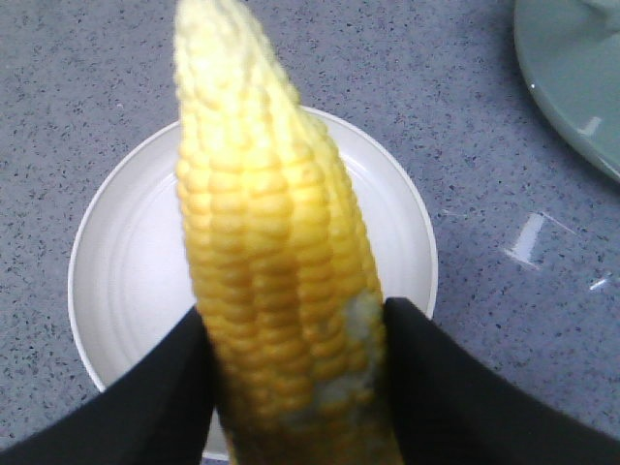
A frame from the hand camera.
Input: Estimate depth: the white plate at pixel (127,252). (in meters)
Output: That's 0.268 meters.
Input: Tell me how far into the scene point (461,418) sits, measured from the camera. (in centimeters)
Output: It's roughly 7.0 centimeters from the lens.
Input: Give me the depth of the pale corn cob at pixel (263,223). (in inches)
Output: Around 3.6 inches.
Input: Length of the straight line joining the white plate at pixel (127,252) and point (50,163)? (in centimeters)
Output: The distance is about 9.2 centimeters.
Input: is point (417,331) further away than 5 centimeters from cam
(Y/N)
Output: Y
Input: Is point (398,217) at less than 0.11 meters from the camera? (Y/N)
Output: N
